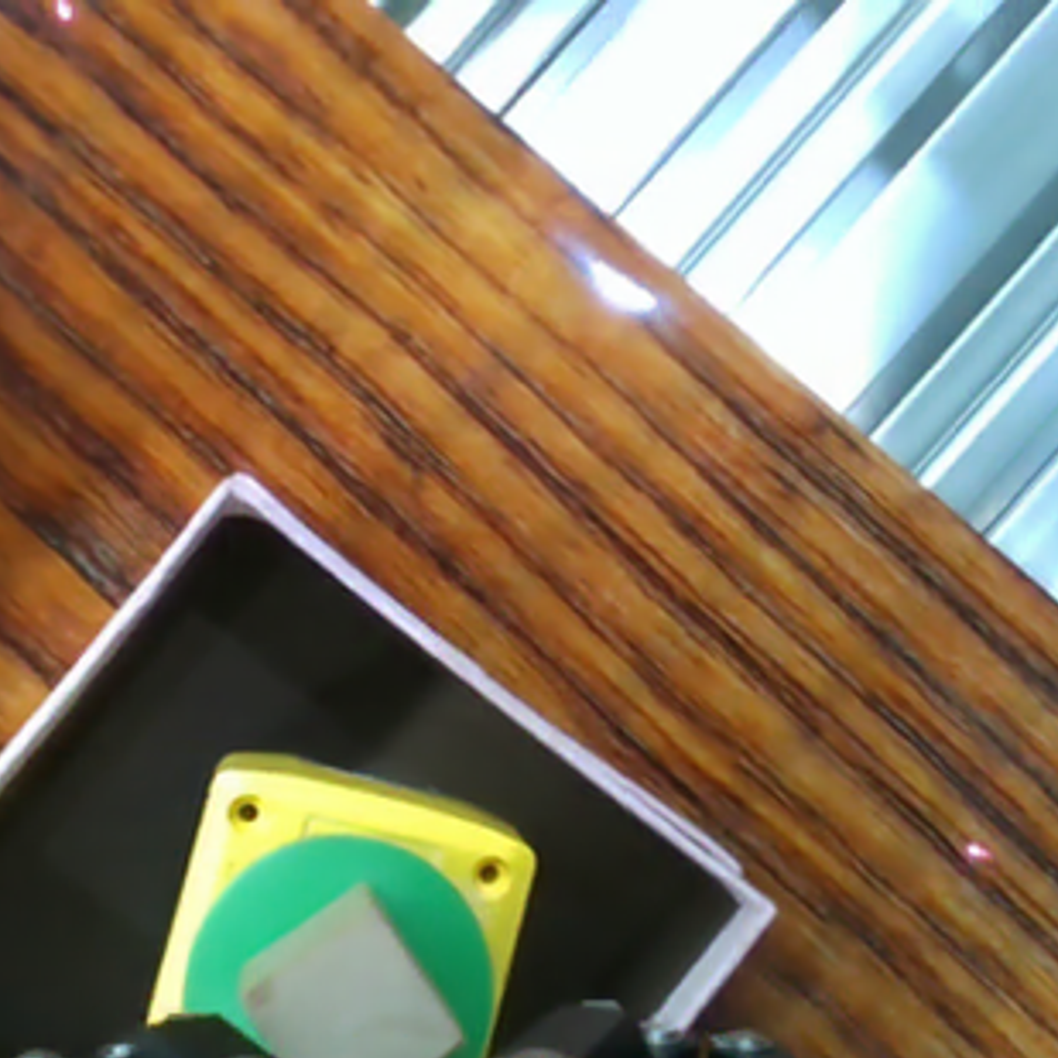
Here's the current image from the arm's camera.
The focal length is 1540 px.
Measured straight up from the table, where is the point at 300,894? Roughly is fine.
approximately 94 millimeters
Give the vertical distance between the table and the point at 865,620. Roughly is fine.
approximately 0 millimeters
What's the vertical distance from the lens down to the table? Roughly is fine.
approximately 390 millimeters
